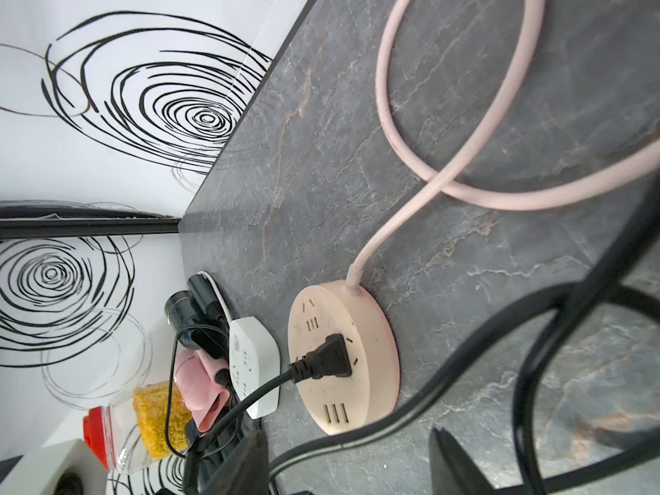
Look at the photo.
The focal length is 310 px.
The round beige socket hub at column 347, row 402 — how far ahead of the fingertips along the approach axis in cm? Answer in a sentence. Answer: To be level with the round beige socket hub at column 347, row 402, the gripper must still advance 9.3 cm.
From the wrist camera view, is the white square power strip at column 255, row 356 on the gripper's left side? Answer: Yes.
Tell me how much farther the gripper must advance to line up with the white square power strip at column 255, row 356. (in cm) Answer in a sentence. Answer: Only counting the approach direction, the white square power strip at column 255, row 356 is forward of the fingertip plane by 20.6 cm.
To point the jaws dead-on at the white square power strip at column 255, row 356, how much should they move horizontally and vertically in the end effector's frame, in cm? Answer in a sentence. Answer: The sideways and vertical offset from the gripper's axis to the white square power strip at column 255, row 356 is 10.8 cm to the left and 14.8 cm down.
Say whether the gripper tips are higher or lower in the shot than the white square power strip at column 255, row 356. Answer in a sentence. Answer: The gripper tips are lower in the shot.
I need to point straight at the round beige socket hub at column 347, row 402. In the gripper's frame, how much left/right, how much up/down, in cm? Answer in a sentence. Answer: To center the round beige socket hub at column 347, row 402 on the tool axis, the gripper moves 0.3 cm to the left and 8.7 cm down.
